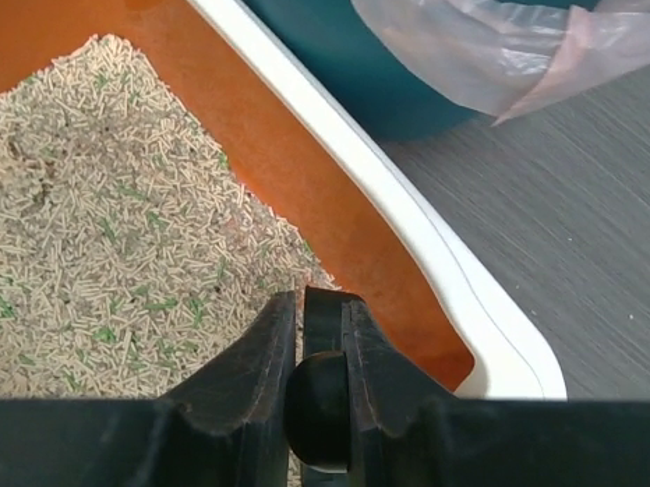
Estimate how far from the lens pixel [275, 468] is. I need it in metres. ~0.088 m
Between pixel [179, 45] and pixel [216, 155], which is nearer the lens? pixel [179, 45]
How far away from the viewer does pixel [45, 50] sit? I need it in metres. ~0.327 m
